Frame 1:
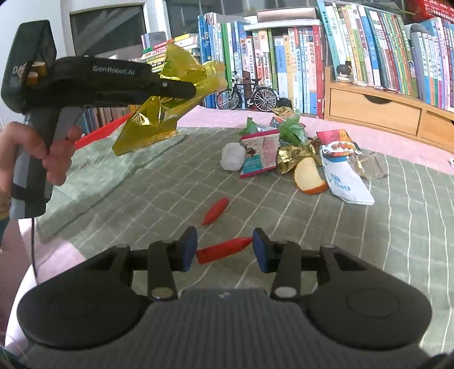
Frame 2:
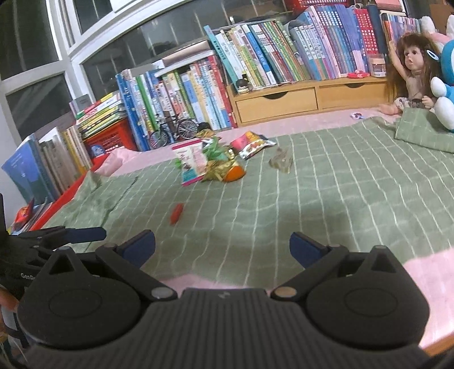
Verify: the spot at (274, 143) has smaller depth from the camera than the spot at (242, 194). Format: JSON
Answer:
{"value": false}
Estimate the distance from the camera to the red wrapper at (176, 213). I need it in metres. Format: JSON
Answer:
{"value_m": 0.310}
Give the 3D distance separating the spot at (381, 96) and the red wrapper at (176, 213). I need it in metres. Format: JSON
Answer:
{"value_m": 0.625}
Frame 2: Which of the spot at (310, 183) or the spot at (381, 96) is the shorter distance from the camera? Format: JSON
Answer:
{"value": "spot at (310, 183)"}
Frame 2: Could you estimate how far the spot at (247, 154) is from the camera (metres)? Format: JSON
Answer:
{"value_m": 0.403}
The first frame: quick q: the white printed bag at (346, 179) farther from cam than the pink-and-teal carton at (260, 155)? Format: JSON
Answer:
{"value": false}
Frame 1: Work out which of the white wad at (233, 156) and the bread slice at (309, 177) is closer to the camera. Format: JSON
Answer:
{"value": "bread slice"}
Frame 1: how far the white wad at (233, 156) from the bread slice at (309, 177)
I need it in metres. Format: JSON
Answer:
{"value_m": 0.105}
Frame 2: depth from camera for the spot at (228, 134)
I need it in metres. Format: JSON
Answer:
{"value_m": 0.579}
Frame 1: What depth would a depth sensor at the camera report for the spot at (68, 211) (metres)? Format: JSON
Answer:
{"value_m": 0.256}
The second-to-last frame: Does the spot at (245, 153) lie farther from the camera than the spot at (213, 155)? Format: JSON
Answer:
{"value": false}
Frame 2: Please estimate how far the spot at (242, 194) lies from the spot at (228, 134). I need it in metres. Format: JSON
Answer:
{"value_m": 0.306}
